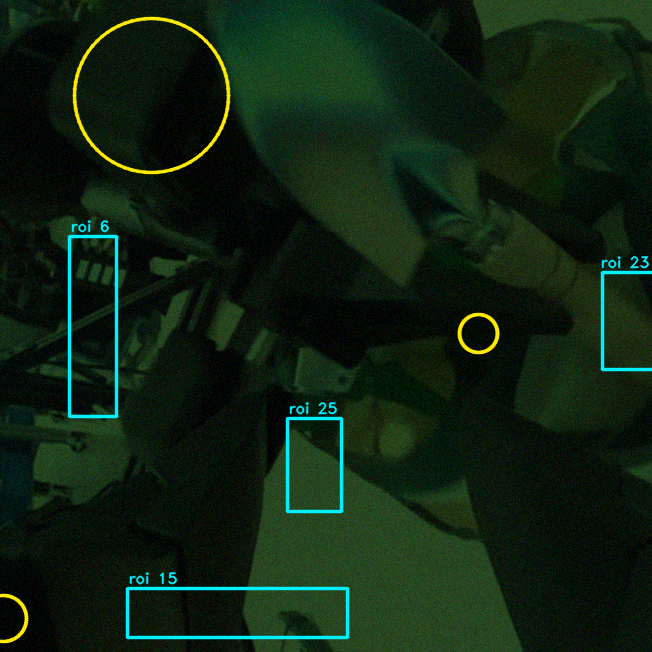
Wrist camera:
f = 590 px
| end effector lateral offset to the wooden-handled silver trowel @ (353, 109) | left by 2 millimetres |
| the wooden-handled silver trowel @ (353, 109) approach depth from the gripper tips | 37 millimetres |
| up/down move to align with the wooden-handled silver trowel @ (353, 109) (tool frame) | up by 54 millimetres |
